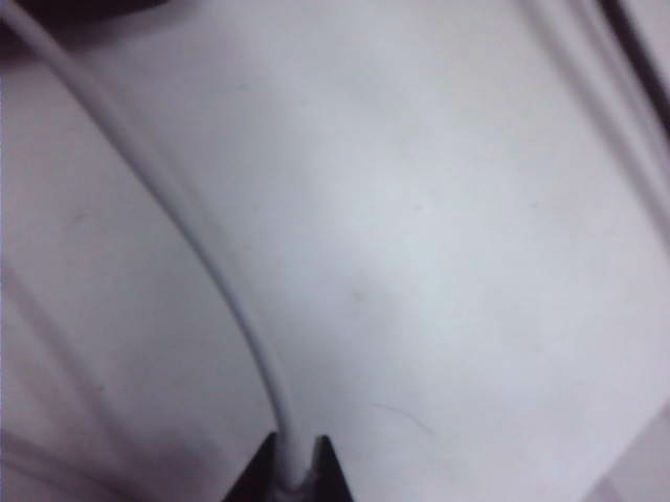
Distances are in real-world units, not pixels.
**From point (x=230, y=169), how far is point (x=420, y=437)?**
In the real scene, point (x=230, y=169) and point (x=420, y=437) are separated by 92 mm, point to point.

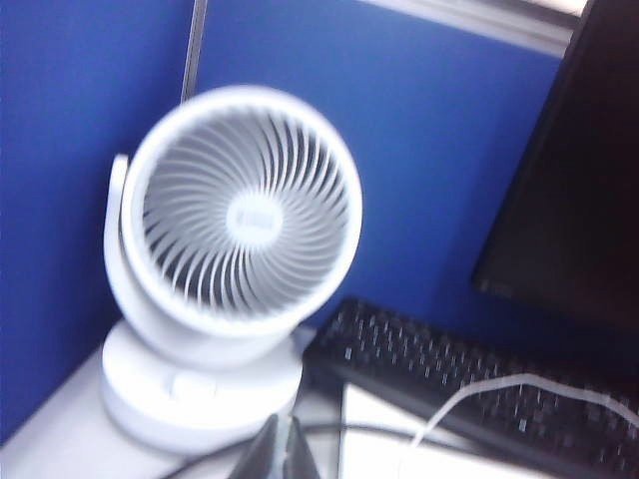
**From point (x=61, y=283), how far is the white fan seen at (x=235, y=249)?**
In the real scene, point (x=61, y=283) and the white fan seen at (x=235, y=249) are separated by 159 mm, point to point.

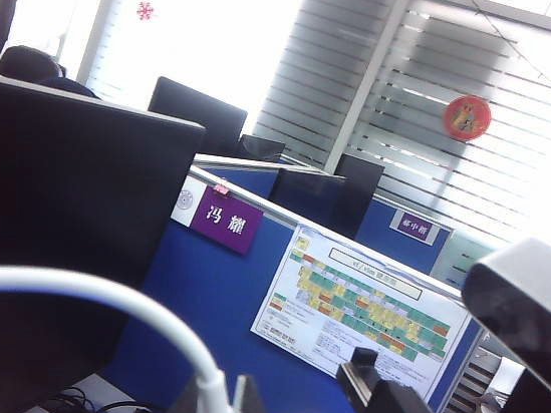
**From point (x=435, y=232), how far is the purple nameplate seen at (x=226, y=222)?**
In the real scene, point (x=435, y=232) and the purple nameplate seen at (x=226, y=222) are separated by 1249 mm, point to point.

